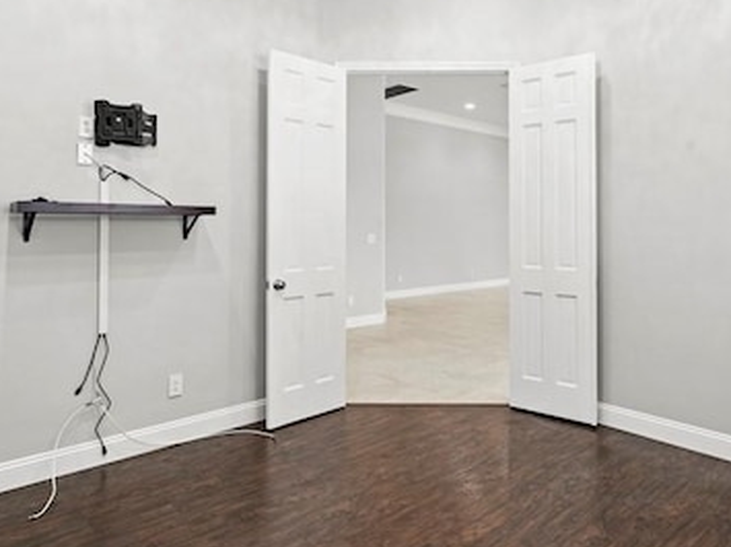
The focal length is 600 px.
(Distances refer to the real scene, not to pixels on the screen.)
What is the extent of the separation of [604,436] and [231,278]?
2375mm

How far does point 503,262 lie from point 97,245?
972 centimetres

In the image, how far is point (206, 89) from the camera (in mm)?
3550

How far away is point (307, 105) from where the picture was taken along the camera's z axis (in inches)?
149

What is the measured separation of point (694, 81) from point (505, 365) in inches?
114

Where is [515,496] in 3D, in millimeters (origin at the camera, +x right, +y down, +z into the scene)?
(685, 997, 2691)

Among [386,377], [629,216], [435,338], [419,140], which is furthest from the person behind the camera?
[419,140]

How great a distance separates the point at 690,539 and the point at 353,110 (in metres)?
6.18

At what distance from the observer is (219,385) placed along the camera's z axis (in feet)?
12.2

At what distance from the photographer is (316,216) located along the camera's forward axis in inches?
153

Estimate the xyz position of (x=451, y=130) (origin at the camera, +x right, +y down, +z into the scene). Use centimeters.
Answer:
(158, -257, 1053)

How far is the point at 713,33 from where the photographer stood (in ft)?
9.57

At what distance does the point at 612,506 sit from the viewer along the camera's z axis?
254cm

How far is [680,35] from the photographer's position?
10.1ft

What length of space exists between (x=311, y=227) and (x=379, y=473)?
1583 millimetres

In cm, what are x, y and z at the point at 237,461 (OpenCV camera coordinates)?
(-64, 96, 327)

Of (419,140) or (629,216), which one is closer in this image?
(629,216)

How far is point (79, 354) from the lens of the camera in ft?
10.4

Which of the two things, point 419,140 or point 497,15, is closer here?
point 497,15

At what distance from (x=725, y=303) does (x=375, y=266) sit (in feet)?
17.1

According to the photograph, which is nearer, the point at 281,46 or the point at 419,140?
the point at 281,46

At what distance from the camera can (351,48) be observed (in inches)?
157

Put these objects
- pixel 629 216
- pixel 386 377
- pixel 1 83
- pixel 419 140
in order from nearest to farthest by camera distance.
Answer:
pixel 1 83 → pixel 629 216 → pixel 386 377 → pixel 419 140
